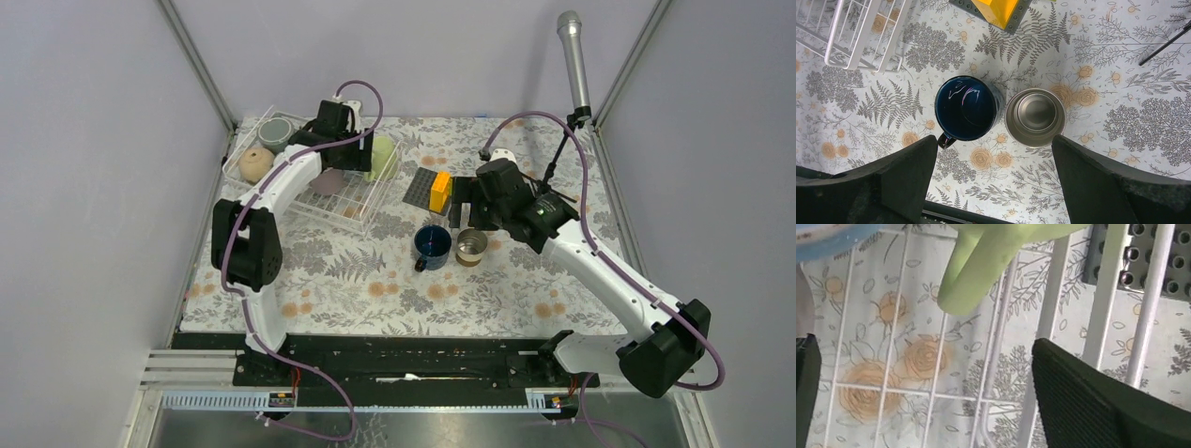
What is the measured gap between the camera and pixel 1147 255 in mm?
298

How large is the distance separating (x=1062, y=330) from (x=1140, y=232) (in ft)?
0.260

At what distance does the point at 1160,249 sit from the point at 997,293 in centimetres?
14.6

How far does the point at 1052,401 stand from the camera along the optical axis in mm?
124

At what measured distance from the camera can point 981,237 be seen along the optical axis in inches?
6.10

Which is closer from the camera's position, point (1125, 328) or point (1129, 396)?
point (1129, 396)

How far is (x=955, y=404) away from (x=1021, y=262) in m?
0.102

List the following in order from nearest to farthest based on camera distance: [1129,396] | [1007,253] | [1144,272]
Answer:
1. [1129,396]
2. [1007,253]
3. [1144,272]

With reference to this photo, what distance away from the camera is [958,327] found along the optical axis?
289 millimetres

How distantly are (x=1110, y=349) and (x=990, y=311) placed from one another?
0.086 metres

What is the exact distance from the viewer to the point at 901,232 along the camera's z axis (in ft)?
0.876

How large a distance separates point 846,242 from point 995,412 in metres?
0.192

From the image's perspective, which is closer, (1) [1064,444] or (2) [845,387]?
(1) [1064,444]

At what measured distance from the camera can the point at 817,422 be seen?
0.922 feet

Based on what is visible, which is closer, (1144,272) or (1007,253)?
(1007,253)

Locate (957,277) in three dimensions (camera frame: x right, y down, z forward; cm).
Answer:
(-1.5, -2.4, 17.7)

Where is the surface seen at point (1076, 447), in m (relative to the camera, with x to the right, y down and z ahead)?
(0.018, 0.024, 0.106)

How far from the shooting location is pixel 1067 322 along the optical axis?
30.6 centimetres

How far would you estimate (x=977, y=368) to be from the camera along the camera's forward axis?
0.981ft

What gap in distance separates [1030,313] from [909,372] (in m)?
0.087

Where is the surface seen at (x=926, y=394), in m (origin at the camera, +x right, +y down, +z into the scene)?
(-0.044, 0.038, 0.293)

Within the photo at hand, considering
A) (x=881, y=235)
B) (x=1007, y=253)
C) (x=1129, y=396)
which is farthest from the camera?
(x=881, y=235)

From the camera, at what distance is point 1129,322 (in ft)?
1.040
